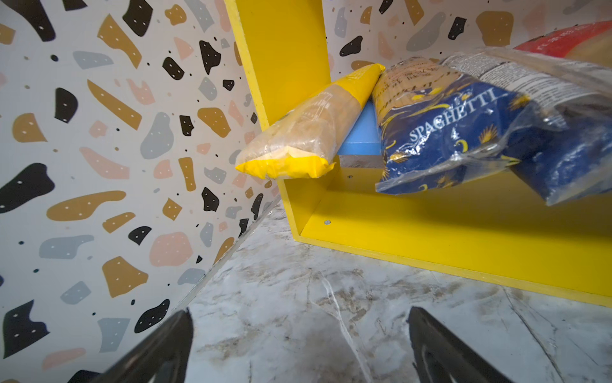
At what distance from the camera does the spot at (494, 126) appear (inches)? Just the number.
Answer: 3.9
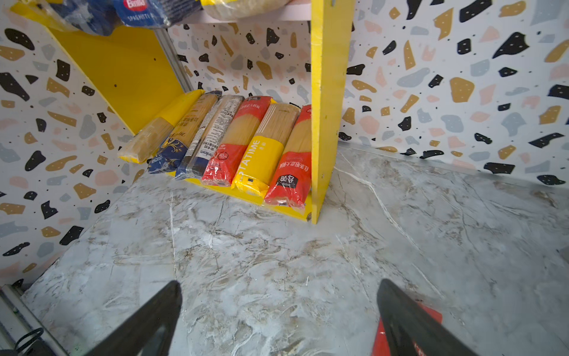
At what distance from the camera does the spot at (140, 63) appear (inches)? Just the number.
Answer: 20.0
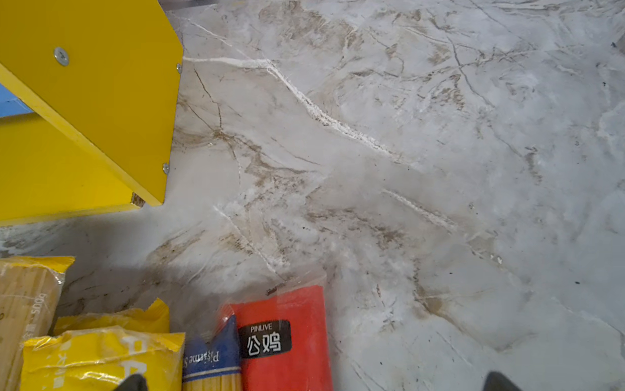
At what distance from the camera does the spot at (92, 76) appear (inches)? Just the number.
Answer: 9.9
